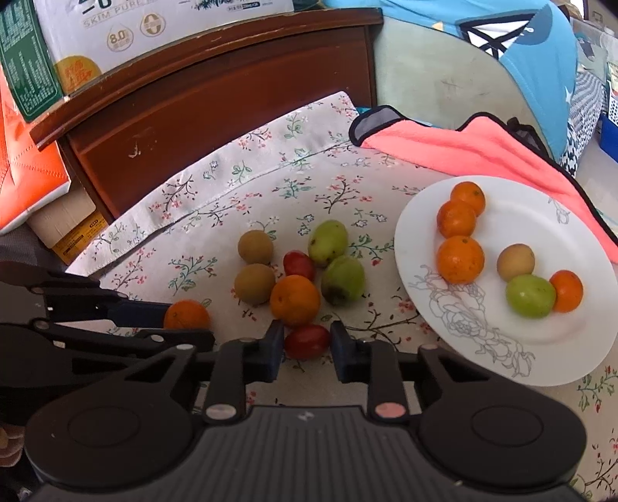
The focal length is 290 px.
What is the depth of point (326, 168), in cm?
31.1
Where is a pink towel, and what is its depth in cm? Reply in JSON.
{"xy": [463, 150], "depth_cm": 25.8}
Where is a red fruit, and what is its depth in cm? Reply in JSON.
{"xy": [307, 340], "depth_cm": 15.5}
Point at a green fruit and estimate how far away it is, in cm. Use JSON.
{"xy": [529, 295], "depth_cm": 14.0}
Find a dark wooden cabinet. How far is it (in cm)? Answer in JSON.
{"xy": [216, 104], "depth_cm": 29.6}
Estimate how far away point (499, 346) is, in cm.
13.4
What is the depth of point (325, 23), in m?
0.28
